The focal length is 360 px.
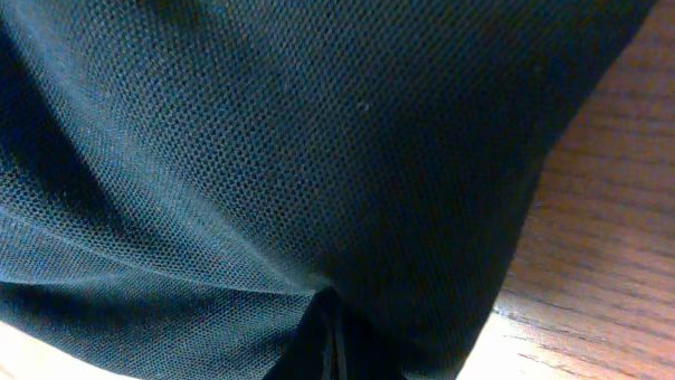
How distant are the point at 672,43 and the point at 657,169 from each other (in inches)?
0.87

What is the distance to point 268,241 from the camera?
8.4 cm

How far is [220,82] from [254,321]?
0.223 ft

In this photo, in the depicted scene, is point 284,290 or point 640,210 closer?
point 640,210

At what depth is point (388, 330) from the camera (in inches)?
3.42

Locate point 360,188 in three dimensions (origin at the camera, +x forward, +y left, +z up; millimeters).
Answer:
(74, -5, 0)

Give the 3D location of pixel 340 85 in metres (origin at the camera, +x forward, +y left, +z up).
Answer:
(0.068, -0.001, 0.020)

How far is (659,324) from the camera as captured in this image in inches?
2.99

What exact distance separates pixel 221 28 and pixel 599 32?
0.068m

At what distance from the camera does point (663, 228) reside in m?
0.070

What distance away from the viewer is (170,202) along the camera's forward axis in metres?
0.090

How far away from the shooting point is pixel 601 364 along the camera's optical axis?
0.083m

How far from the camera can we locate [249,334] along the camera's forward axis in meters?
0.107

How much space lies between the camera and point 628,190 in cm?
7.0

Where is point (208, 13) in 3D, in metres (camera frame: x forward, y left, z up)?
(0.069, 0.025, 0.034)

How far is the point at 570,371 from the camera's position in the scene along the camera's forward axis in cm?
8.7

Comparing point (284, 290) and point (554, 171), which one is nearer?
point (554, 171)

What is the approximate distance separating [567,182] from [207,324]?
0.333 ft

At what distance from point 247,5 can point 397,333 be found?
78 mm

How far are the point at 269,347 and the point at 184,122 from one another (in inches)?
2.71

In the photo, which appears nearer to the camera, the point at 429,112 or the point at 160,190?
the point at 429,112
